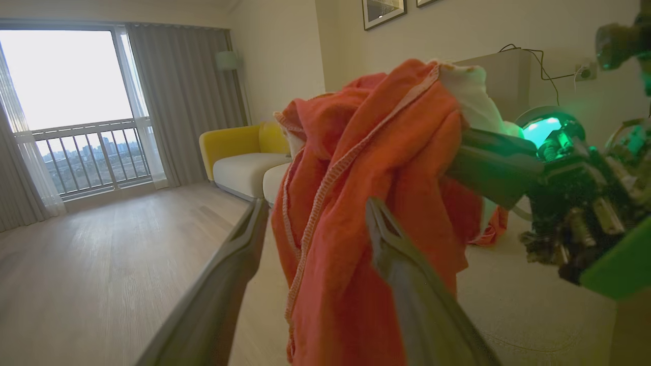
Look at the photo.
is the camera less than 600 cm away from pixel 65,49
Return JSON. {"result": true}
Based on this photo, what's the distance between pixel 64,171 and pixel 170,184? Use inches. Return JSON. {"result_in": 42}
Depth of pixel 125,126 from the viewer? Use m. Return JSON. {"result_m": 2.99}
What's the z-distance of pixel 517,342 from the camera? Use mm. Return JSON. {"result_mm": 322}
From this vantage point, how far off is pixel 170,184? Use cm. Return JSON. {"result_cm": 324}
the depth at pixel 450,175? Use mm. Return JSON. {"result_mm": 142}
